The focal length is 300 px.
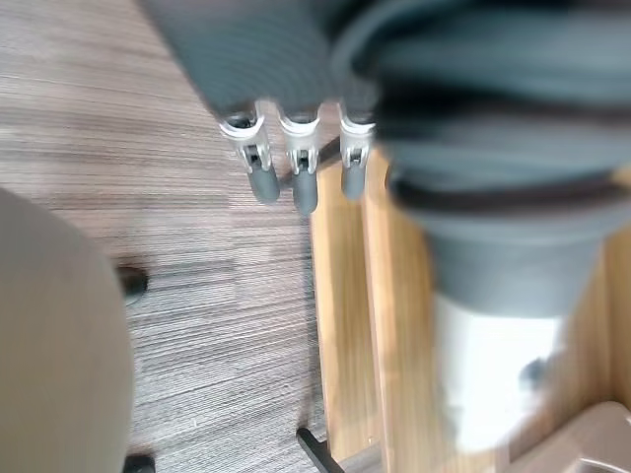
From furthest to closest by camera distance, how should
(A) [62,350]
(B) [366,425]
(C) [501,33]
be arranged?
(B) [366,425], (A) [62,350], (C) [501,33]

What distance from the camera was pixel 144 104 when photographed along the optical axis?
49.5 centimetres

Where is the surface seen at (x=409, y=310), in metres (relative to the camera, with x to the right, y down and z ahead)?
(0.109, 0.085, 0.379)

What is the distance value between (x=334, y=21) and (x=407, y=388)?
414 millimetres

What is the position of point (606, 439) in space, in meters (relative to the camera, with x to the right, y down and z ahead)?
(0.246, 0.170, 0.253)

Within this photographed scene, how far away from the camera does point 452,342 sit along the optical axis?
0.094 metres

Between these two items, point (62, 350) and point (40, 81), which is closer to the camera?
point (62, 350)

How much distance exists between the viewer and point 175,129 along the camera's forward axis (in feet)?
1.692

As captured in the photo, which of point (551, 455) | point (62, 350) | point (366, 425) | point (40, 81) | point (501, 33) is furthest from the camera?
point (366, 425)

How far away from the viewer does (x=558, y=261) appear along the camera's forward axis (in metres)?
0.066

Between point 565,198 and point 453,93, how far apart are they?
0.030 m

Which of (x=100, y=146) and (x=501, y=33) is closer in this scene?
(x=501, y=33)

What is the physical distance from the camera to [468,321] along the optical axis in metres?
0.085

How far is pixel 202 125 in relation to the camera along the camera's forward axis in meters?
0.537

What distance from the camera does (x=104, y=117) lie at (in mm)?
469

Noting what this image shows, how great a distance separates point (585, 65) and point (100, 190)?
0.578 metres

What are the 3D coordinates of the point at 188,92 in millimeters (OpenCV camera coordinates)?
(-240, -270, 527)

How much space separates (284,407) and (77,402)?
52.9 cm

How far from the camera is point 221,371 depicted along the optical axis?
1.793ft

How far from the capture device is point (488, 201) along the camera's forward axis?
0.063 metres

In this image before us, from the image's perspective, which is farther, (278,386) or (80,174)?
(278,386)

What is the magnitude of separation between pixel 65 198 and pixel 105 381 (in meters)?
0.419

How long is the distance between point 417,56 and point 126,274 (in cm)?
54.0
